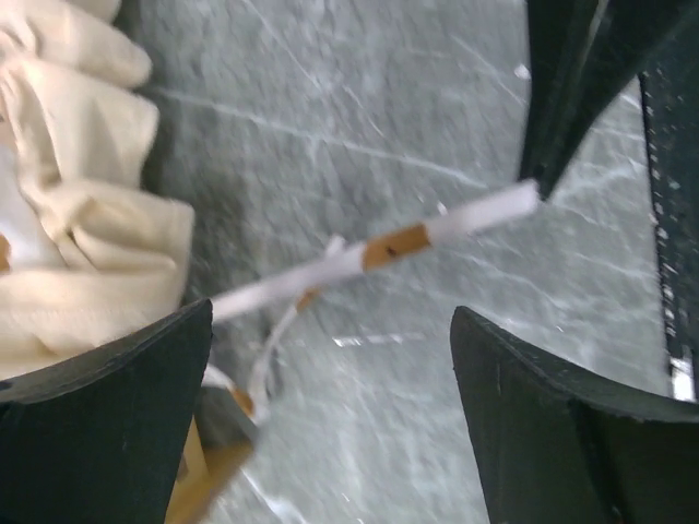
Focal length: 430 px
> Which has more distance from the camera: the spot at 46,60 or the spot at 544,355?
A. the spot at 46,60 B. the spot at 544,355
A
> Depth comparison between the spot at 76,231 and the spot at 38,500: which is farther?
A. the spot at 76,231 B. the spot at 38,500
A
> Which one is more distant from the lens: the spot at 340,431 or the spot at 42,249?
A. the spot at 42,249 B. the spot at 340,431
B
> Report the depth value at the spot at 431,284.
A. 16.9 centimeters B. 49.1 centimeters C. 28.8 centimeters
C
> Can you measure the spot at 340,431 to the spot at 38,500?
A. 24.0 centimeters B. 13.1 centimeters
A
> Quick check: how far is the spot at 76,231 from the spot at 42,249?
1.7 centimeters
